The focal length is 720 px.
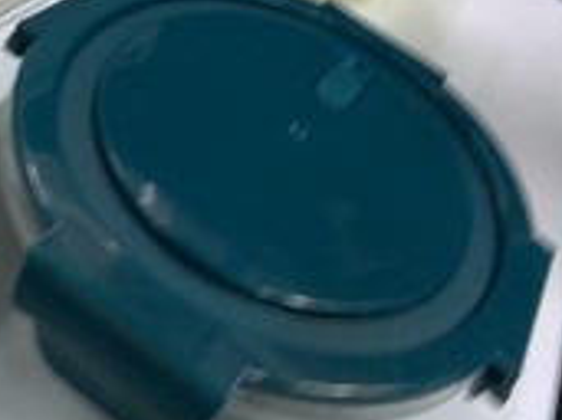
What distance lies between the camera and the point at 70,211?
0.150 metres

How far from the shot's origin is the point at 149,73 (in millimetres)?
185

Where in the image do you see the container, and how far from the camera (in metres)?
[284, 178], 0.181 metres

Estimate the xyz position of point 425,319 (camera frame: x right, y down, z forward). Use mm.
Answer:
(33, 25, 173)

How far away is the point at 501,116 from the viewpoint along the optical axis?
1.230 feet

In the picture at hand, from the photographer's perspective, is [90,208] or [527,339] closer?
[90,208]

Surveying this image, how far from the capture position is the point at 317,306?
0.160 m

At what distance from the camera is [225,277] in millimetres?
155

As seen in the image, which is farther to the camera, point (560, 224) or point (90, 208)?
point (560, 224)

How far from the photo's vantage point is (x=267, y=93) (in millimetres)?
199

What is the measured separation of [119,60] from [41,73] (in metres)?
0.022

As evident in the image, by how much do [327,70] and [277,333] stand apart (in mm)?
93

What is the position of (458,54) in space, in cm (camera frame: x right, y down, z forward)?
(9.8, -8.7, 39.9)

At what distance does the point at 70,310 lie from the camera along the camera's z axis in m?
0.142

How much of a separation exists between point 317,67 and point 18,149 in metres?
0.097

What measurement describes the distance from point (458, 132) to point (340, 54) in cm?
4.4

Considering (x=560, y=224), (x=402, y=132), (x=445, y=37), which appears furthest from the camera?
(x=445, y=37)

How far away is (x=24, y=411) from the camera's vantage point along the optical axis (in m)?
0.191
